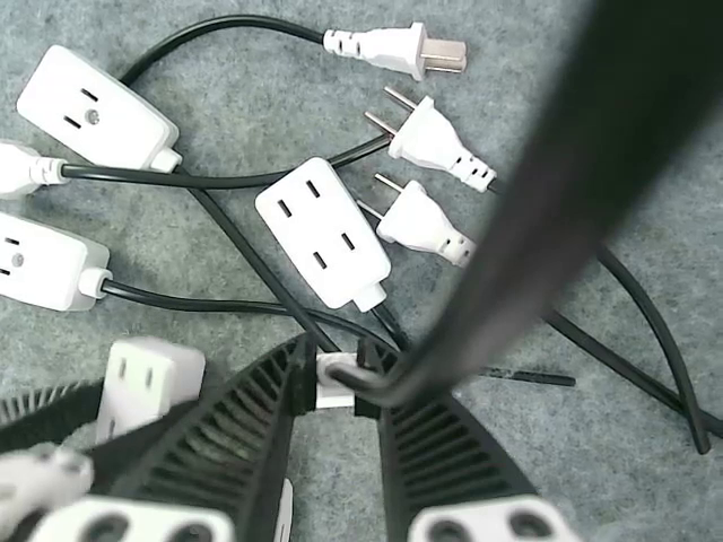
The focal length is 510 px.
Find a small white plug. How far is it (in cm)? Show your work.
Pixel: (415, 223)
Edges: (395, 242), (437, 204)
Size in pixels = √((437 - 395)² + (242 - 204)²) = 57 px
Physical size ≈ 2.0 cm
Distance from the camera = focal length · physical size / size in pixels = 510 · 2.0 / 57 = 17.9 cm
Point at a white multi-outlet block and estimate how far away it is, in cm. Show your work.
Pixel: (310, 211)
Edges: (286, 176), (373, 307)
Size in pixels = √((373 - 286)² + (307 - 176)²) = 157 px
Physical size ≈ 5.7 cm
Distance from the camera = focal length · physical size / size in pixels = 510 · 5.7 / 157 = 18.5 cm
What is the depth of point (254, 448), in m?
0.091
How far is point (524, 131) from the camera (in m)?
0.192
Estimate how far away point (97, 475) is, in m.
0.137
